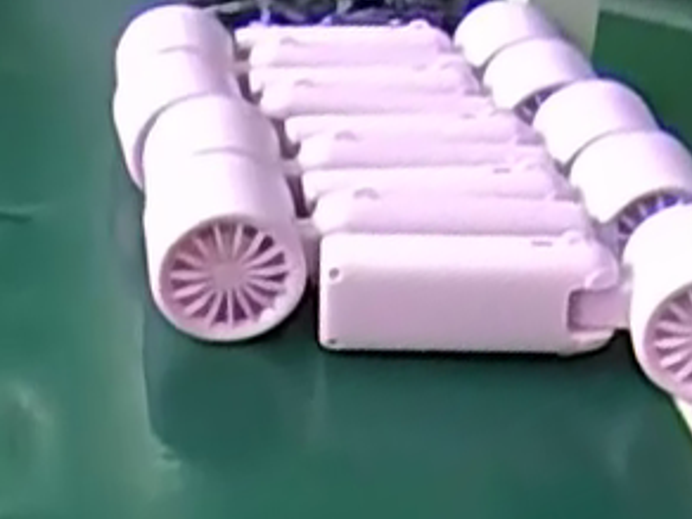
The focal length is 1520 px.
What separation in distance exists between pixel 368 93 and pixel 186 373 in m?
0.174

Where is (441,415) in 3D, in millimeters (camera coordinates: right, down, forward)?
(35, 57, 560)

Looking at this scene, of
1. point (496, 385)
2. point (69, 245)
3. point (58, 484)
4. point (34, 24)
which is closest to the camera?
point (58, 484)

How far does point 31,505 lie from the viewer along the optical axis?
1.541ft

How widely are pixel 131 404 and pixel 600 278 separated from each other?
16.7 centimetres

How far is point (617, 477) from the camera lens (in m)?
0.554

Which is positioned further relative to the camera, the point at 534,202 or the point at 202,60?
the point at 202,60

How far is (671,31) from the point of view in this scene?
1072 mm

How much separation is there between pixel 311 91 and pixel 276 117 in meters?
0.025

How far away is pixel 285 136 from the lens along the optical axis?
0.625 meters

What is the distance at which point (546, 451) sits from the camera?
556 millimetres

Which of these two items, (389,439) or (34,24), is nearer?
(389,439)

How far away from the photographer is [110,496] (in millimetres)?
484

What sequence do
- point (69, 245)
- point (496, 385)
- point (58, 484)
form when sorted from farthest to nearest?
1. point (69, 245)
2. point (496, 385)
3. point (58, 484)

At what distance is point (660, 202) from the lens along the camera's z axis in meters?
0.566

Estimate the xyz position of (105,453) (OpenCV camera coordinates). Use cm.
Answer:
(-7.8, 6.3, 50.2)

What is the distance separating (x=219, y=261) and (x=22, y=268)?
10.6 centimetres

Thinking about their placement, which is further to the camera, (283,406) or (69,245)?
(69,245)

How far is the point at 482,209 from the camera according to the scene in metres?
0.569

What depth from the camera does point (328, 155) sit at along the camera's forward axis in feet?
1.987

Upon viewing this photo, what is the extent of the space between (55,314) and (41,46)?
1.104 feet

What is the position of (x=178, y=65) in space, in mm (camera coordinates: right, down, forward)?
(-73, -85, 666)

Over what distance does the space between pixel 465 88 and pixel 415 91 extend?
2.8 cm
